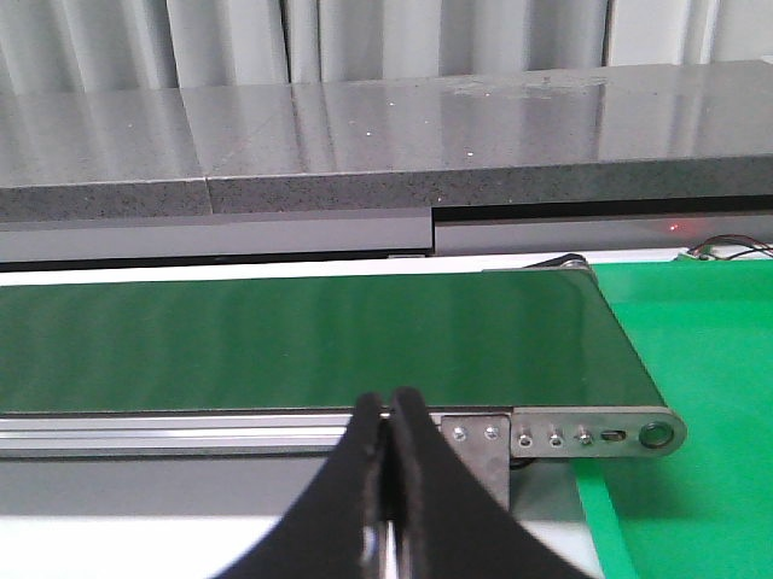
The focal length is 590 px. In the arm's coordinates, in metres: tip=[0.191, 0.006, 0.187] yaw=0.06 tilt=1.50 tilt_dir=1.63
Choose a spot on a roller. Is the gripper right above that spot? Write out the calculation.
Roller: pixel (658, 436)
Spot straight below the gripper: below the image
Gap right in the image ≈ 0.123 m
Gap up in the image ≈ 0.137 m
Image right, in the arm's axes = (cos(yaw), sin(yaw)) = (cos(0.06), sin(0.06)) = (0.998, 0.060)
Image up, in the arm's axes = (-sin(yaw), cos(yaw)) = (-0.060, 0.998)
Move = gap right × image right + gap up × image up = 0.123 × (0.998, 0.060) + 0.137 × (-0.060, 0.998) = (0.115, 0.144) m
Goal = tip + move = (0.191, 0.006) + (0.115, 0.144) = (0.306, 0.150) m
Length of the move = √(0.115² + 0.144²) = 0.184 m
Lined up (within 0.02 m)? 0.184 ≥ 0.02, so no
